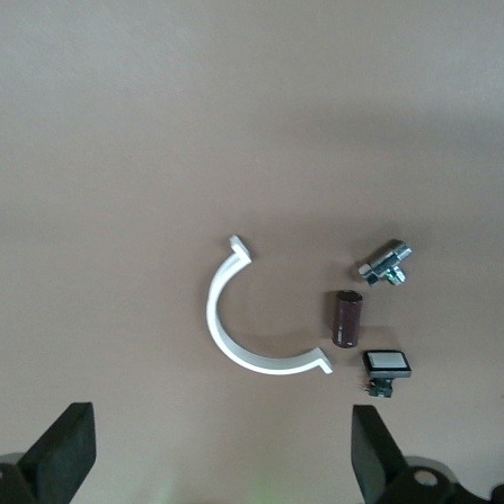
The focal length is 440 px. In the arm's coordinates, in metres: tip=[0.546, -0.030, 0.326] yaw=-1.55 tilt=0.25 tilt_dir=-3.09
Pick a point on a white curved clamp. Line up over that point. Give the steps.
White curved clamp: at (265, 365)
Spot straight below the gripper: (237, 221)
Error right in the picture ~ 0.027 m
Error up in the picture ~ -0.175 m
Picture right, in the arm's axes = (cos(yaw), sin(yaw)) = (cos(-1.55), sin(-1.55)) = (0.021, -1.000)
Picture up, in the arm's axes = (-sin(yaw), cos(yaw)) = (1.000, 0.021)
Move = error right * picture right + error up * picture up = 0.027 * (0.021, -1.000) + (-0.175) * (1.000, 0.021) = (-0.174, -0.031) m
Goal = tip + move = (0.546, -0.030) + (-0.174, -0.031) = (0.372, -0.061) m
Length of the move = sqrt((-0.174)**2 + (-0.031)**2) = 0.177 m
Lined up already (within 0.02 m)? 0.177 >= 0.02, so no
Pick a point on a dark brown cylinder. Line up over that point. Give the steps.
Dark brown cylinder: at (348, 303)
Spot straight below the gripper: (237, 221)
Error right in the picture ~ 0.119 m
Error up in the picture ~ -0.090 m
Picture right, in the arm's axes = (cos(yaw), sin(yaw)) = (cos(-1.55), sin(-1.55)) = (0.021, -1.000)
Picture up, in the arm's axes = (-sin(yaw), cos(yaw)) = (1.000, 0.021)
Move = error right * picture right + error up * picture up = 0.119 * (0.021, -1.000) + (-0.090) * (1.000, 0.021) = (-0.088, -0.121) m
Goal = tip + move = (0.546, -0.030) + (-0.088, -0.121) = (0.458, -0.151) m
Length of the move = sqrt((-0.088)**2 + (-0.121)**2) = 0.150 m
Lined up already (within 0.02 m)? 0.150 >= 0.02, so no
